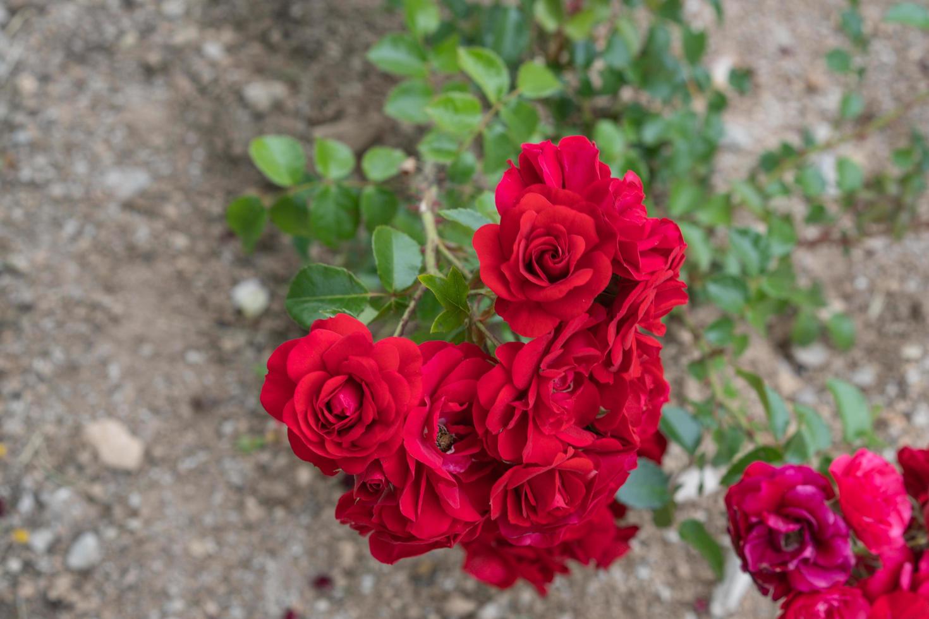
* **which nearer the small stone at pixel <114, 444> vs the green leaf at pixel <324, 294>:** The green leaf.
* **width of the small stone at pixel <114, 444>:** 0.022 m.
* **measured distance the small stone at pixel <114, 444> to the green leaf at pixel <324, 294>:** 0.270 m.
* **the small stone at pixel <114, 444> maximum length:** 0.037 m.
